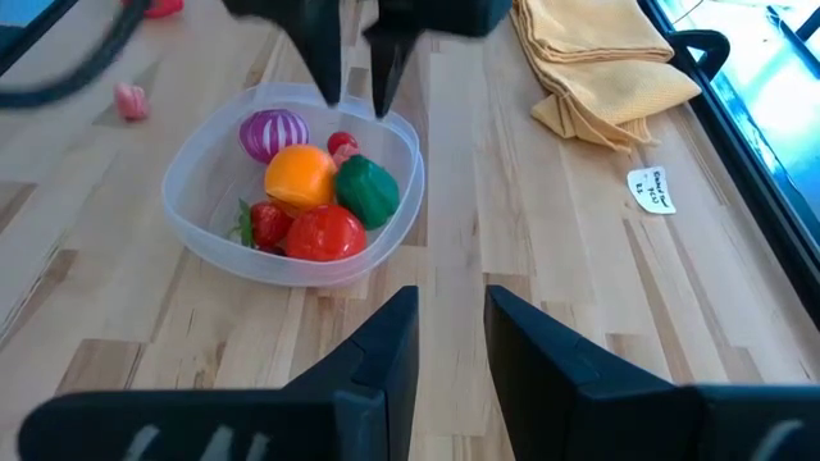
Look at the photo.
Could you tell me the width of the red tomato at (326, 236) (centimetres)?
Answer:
5.1 centimetres
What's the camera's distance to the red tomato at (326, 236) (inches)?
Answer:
10.9 inches
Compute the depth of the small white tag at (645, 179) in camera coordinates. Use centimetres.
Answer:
40.9 centimetres
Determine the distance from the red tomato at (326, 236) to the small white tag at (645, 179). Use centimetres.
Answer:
32.0 centimetres
